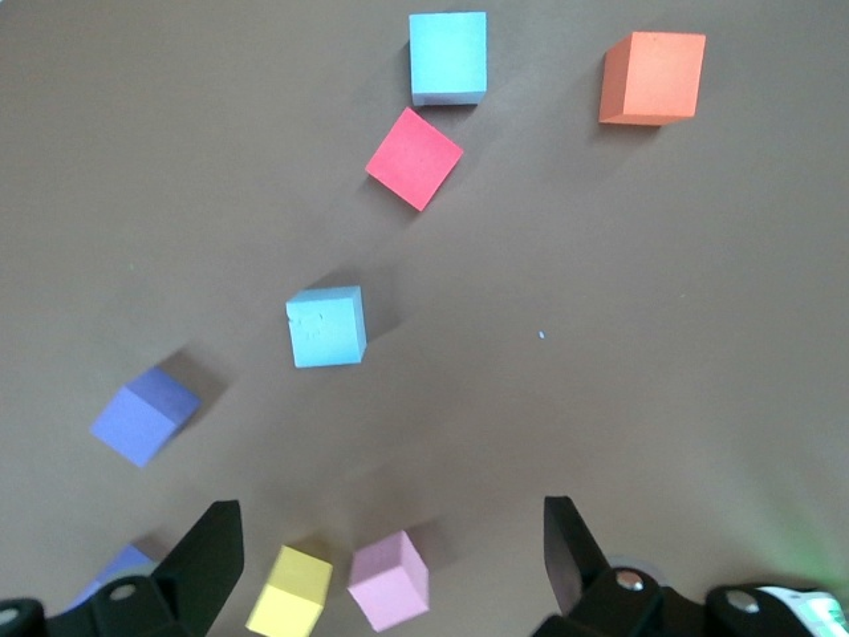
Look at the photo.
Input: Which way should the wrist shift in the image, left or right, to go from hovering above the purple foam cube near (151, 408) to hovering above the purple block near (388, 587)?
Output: Right.
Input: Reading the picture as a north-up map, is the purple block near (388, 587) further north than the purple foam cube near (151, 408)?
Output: No.
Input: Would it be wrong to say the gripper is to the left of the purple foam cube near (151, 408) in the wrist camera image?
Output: Yes.
